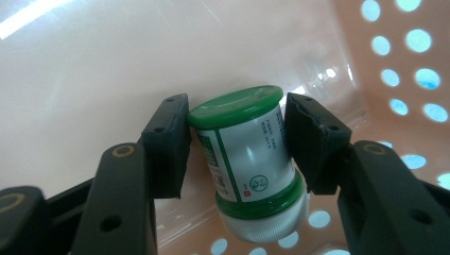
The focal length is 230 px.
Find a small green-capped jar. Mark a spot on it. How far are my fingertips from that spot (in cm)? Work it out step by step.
Where the fingertips would meet: pixel (235, 117), depth ≈ 10.8 cm
Small green-capped jar: pixel (237, 121), depth ≈ 8.2 cm
Ahead = object depth − fingertip depth = 8.2 − 10.8 = -2.6 cm
Right of the fingertips ≈ 0.0 cm
Down from the fingertips ≈ 0.3 cm
Straight-line distance = √(ahead² + right² + down²) = √((-2.6)² + 0.0² + 0.3²) = 2.6 cm
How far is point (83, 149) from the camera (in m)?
0.11
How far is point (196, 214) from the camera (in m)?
0.12
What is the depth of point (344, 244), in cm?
8.0
